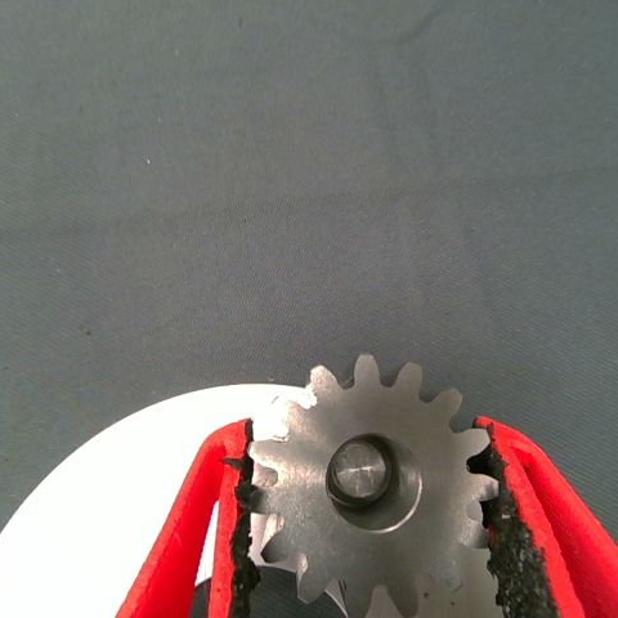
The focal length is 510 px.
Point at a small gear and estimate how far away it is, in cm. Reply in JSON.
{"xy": [371, 496], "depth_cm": 8.4}
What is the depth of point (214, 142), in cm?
15.3
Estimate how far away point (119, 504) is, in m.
0.121
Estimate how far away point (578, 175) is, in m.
0.162
